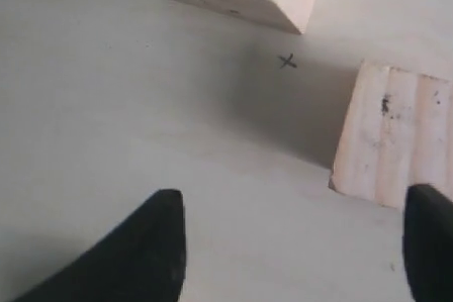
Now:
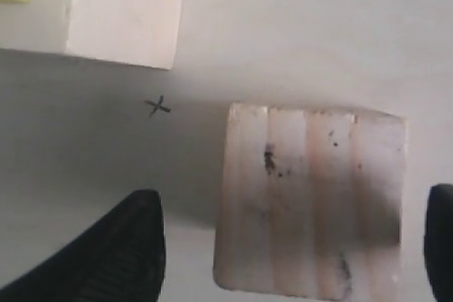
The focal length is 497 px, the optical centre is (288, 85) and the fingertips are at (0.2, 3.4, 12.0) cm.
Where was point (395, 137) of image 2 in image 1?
out of view
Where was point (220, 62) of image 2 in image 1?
[342, 35]
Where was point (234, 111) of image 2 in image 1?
[364, 65]
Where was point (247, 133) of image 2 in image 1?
[372, 83]
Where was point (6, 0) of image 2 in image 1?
out of view
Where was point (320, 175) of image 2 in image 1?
[422, 123]
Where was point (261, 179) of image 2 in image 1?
[377, 117]
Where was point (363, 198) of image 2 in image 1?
out of view
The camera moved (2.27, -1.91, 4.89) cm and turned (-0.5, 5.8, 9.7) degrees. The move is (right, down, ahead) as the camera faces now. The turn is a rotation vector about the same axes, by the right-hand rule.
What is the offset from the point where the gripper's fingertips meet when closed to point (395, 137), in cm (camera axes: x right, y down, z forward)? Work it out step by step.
Match in image 1: out of view, so can't triangulate
Estimated depth ≈ 13.3 cm
Right of the camera = (x - centre x) * depth / focal length = (395 - 288) * 13.3 / 497 = 2.9 cm
Down from the camera = (y - centre y) * depth / focal length = (137 - 85) * 13.3 / 497 = 1.4 cm
From the fingertips = (right, down, depth) - fingertips = (2.9, 1.4, 13.3) - (0.2, 3.4, 12.0) = (2.7, -2.0, 1.3) cm
Between the fingers? no
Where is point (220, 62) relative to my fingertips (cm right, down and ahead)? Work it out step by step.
Match in image 1: (342, 35)
Lens distortion: small
Without the rotation = (342, 35) rotated by (0.5, -5.8, -9.7) degrees = (282, 27)
Parallax in x = 282 - 220 = 62 px
Pixels from centre = 282 - 288 = -6 px
Depth = (focal length * move right - pixels from centre * move ahead) / parallax = (497 * 2.27 - (-6) * 4.89) / 62 = (1128.19 - (-29.34)) / 62 = 1157.53 / 62 = 18.7 cm
Right of the camera = (x - centre x) * depth / focal length = (220 - 288) * 18.7 / 497 = -2.6 cm
Down from the camera = (y - centre y) * depth / focal length = (62 - 85) * 18.7 / 497 = -0.9 cm
From the fingertips = (right, down, depth) - fingertips = (-2.6, -0.9, 18.7) - (0.2, 3.4, 12.0) = (-2.8, -4.3, 6.7) cm
Between the fingers? no
